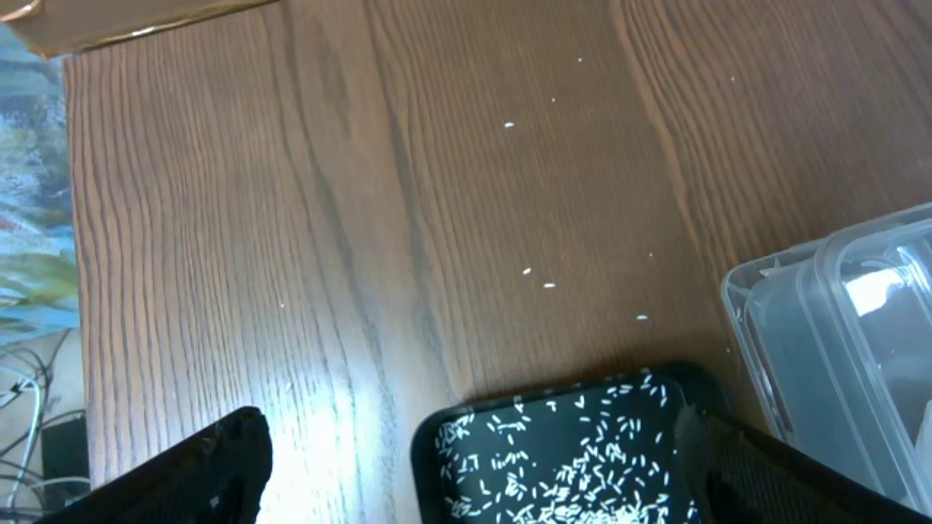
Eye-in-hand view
vertical gripper-frame offset to the black tray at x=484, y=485 in cm? Roughly is fine.
19 cm down
How far ahead of the fingertips is the black tray, measured along the gripper's pointing direction in cm? Roughly is fine.
Approx. 14 cm
What side-to-side motion aligns the claw with the black tray in cm? Roughly is fine.
1 cm to the right
